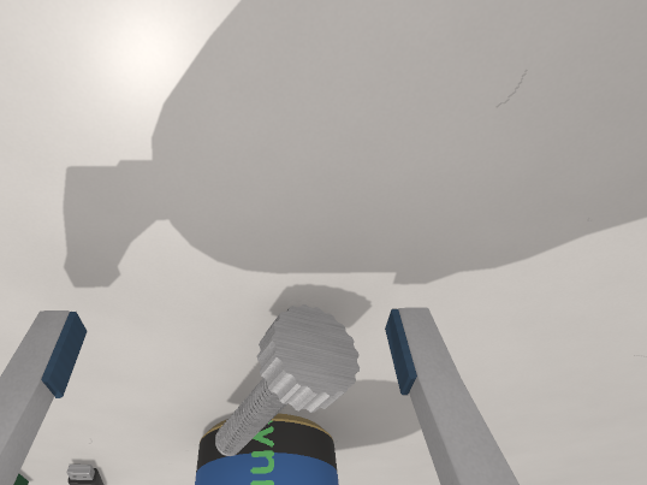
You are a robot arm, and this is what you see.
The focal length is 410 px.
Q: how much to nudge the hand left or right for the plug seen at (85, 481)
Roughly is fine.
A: 4 inches left or so.
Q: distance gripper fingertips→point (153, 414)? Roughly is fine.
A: About 4 inches from point (153, 414).
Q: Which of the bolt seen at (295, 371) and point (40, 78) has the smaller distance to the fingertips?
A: Closest is the bolt seen at (295, 371).
